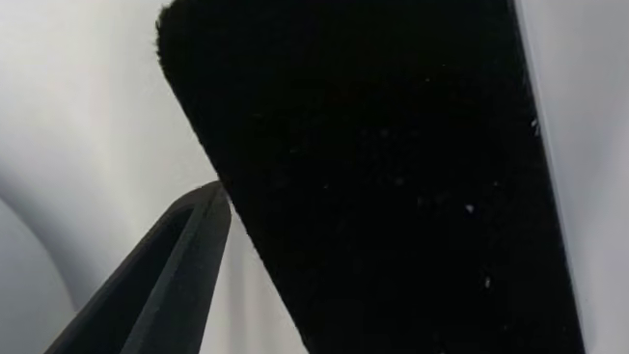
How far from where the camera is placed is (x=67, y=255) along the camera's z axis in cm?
18.0

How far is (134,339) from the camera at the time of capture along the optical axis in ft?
0.283

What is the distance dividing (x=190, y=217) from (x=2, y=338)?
0.048 metres

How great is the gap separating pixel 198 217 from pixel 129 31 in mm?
57

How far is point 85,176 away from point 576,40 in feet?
0.413

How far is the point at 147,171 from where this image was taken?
0.553 feet

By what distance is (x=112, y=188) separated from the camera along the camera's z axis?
17.2 cm

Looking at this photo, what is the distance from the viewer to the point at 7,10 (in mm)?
154

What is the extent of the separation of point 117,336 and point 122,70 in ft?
0.274

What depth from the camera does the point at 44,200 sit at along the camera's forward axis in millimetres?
174

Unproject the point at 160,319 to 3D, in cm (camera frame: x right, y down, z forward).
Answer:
(-2.1, 2.0, 9.2)

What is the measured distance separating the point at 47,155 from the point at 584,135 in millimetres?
134

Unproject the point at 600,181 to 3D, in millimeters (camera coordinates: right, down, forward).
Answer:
(71, 1, 147)

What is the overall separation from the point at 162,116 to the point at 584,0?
4.01 inches

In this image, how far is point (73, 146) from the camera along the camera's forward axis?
6.60 inches

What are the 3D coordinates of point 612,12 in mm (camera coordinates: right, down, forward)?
(65, -36, 131)

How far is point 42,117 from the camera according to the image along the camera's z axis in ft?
0.541

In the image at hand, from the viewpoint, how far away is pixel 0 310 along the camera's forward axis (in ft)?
0.442

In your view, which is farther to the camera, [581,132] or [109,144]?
[109,144]
